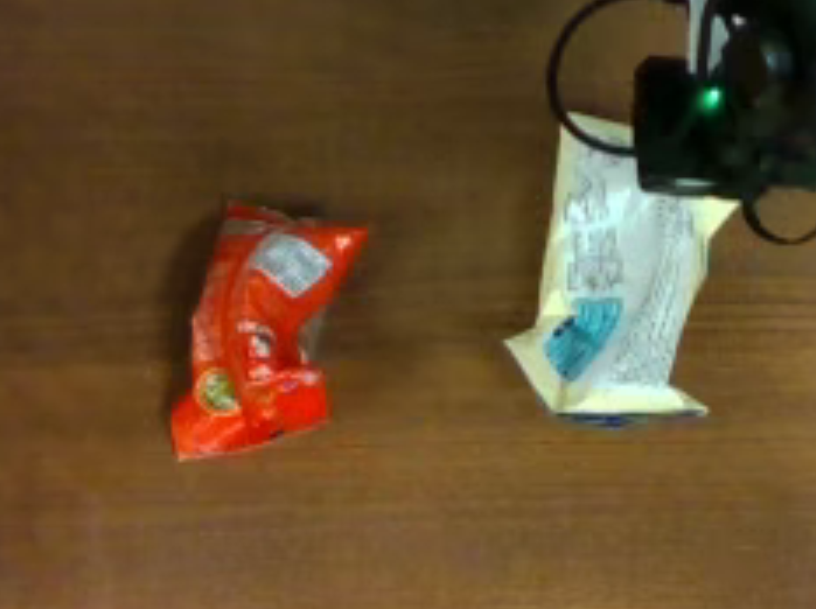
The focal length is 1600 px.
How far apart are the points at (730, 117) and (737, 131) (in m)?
0.008
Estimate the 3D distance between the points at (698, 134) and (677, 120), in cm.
1.6
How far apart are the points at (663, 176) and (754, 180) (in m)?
0.050
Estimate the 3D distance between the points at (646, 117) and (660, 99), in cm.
1.3
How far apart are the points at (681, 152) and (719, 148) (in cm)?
2.3
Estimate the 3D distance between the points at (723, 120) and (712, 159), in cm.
3.5
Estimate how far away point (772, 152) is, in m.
0.774
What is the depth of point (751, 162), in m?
0.792
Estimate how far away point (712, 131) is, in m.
0.788
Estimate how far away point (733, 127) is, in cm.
76.9
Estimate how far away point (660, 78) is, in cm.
81.3
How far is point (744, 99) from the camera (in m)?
0.749
